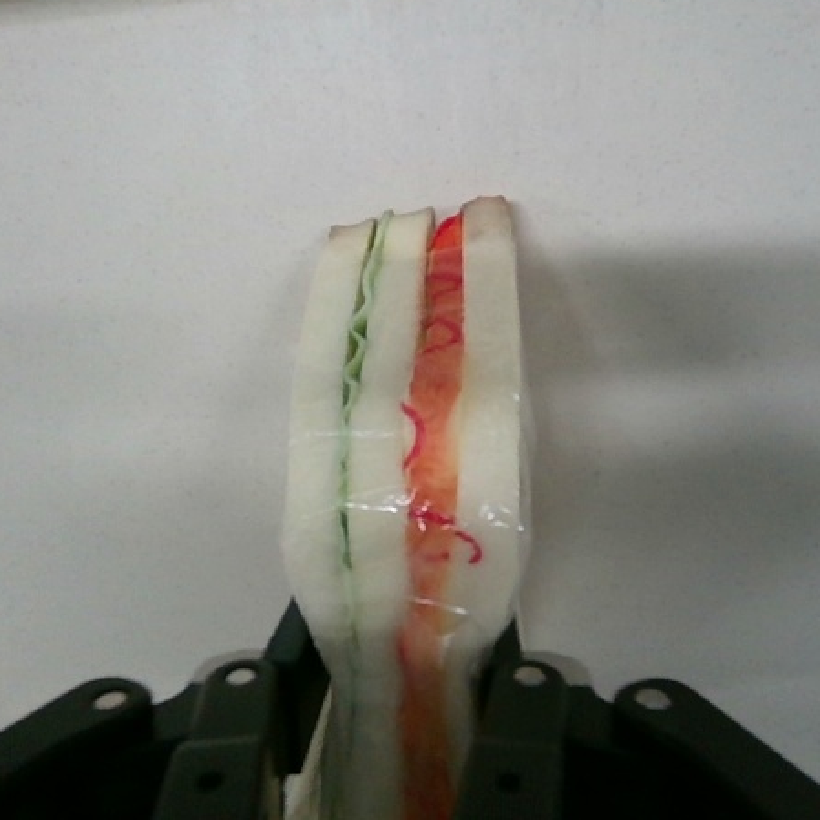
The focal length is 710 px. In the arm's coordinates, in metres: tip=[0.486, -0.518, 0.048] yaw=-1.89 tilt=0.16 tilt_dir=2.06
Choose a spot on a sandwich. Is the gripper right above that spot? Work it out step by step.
Sandwich: pixel (410, 457)
Going straight down, the gripper lands at: (407, 618)
Offset right in the image ≈ 0.005 m
Offset up in the image ≈ 0.047 m
Image right, in the arm's axes = (cos(yaw), sin(yaw)) = (cos(-1.89), sin(-1.89)) = (-0.314, -0.949)
Image up, in the arm's axes = (-sin(yaw), cos(yaw)) = (0.949, -0.314)
Move = offset right · image right + offset up · image up = 0.005 · (-0.314, -0.949) + 0.047 · (0.949, -0.314) = (0.043, -0.020) m
New position = tip + move = (0.486, -0.518) + (0.043, -0.020) = (0.529, -0.538) m
Length of the move = √(0.043² + (-0.020)²) = 0.047 m
Lined up (within 0.02 m)? 0.047 ≥ 0.02, so no
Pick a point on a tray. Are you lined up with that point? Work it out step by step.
Tray: pixel (784, 218)
Going straight down, the gripper lands at: (407, 618)
Offset right in the image ≈ 0.088 m
Offset up in the image ≈ 0.088 m
Image right, in the arm's axes = (cos(yaw), sin(yaw)) = (cos(-1.89), sin(-1.89)) = (-0.314, -0.949)
Image up, in the arm's axes = (-sin(yaw), cos(yaw)) = (0.949, -0.314)
Move = offset right · image right + offset up · image up = 0.088 · (-0.314, -0.949) + 0.088 · (0.949, -0.314) = (0.056, -0.111) m
New position = tip + move = (0.486, -0.518) + (0.056, -0.111) = (0.542, -0.629) m
Length of the move = √(0.056² + (-0.111)²) = 0.124 m
Lined up (within 0.02 m)? 0.124 ≥ 0.02, so no
